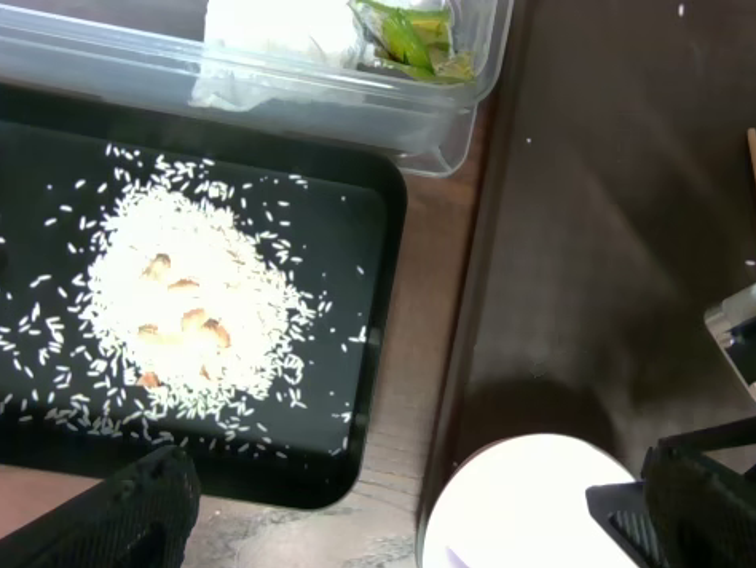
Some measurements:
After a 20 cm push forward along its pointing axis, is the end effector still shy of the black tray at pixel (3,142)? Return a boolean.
True
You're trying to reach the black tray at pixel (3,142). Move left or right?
Left.
